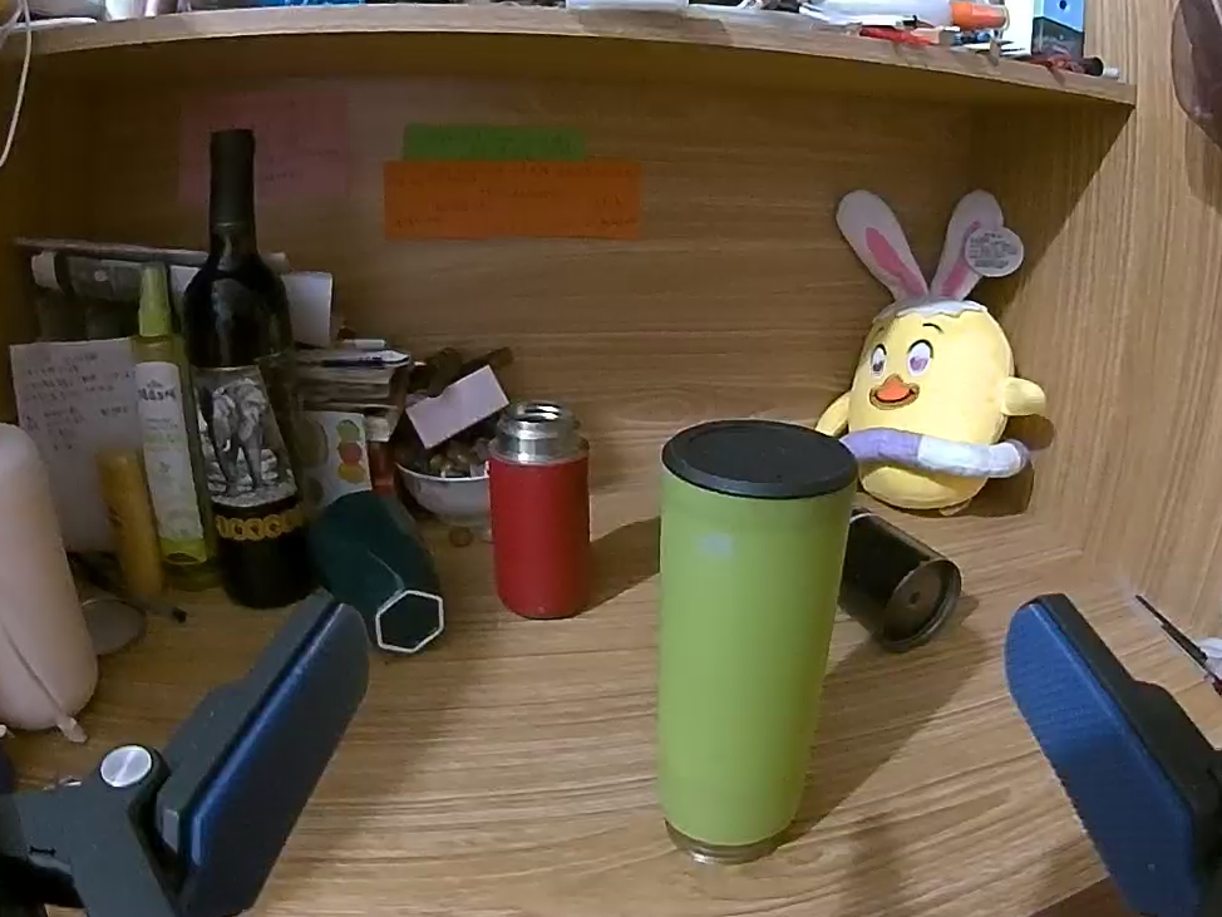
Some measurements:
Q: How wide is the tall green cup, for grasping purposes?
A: Approximately 5.9cm
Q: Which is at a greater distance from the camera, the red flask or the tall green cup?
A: The red flask
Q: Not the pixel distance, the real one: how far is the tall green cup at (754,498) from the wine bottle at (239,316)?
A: Approximately 33.5cm
